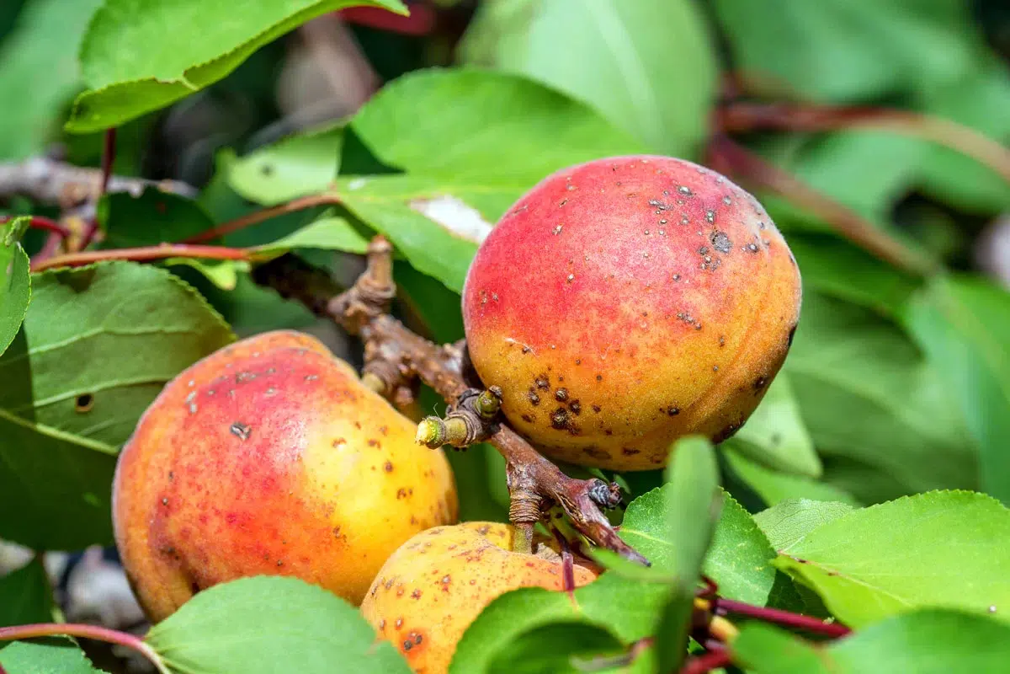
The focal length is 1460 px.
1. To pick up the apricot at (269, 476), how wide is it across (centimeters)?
My estimate is 3.9 cm.
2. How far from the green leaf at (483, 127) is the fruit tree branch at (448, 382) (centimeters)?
4.8 cm or so.
